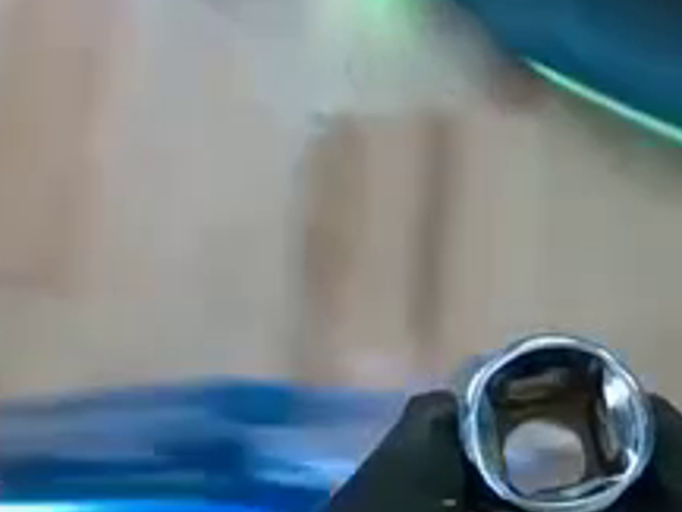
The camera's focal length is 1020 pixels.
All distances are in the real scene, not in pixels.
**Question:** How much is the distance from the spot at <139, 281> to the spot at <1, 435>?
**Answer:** 3.6 cm

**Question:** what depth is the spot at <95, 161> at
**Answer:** 20.2 cm

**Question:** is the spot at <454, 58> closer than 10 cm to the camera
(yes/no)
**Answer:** no

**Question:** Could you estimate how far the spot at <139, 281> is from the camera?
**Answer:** 18.9 cm

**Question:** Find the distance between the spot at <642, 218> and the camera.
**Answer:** 16.5 cm

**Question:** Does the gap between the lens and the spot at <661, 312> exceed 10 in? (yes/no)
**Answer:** no

